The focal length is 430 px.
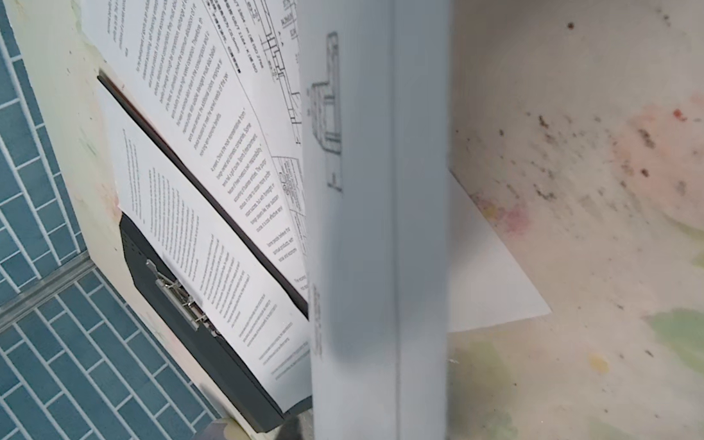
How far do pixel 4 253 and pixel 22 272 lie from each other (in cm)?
10.3

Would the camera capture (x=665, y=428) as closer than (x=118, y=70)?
Yes

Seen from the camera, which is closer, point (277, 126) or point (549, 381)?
point (549, 381)

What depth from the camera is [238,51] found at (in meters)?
0.214

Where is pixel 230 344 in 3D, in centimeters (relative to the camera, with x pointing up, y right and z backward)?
(-13.2, -14.0, -50.6)

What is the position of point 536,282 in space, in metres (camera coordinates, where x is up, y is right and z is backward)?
(-0.022, 0.073, -0.172)

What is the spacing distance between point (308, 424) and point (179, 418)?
56.7 centimetres

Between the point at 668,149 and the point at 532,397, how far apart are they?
0.445 ft

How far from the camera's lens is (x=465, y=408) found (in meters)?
0.256

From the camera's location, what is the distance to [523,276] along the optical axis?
6.87 inches

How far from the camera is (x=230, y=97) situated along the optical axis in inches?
9.52

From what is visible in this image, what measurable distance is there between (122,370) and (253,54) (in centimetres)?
90.4

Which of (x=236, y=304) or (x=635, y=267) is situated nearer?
(x=635, y=267)

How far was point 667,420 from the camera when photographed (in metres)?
0.167

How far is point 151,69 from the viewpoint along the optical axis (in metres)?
0.285

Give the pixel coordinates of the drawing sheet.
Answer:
(373, 122)

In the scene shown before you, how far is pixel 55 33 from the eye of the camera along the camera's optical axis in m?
0.364

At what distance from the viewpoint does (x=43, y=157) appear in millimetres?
655
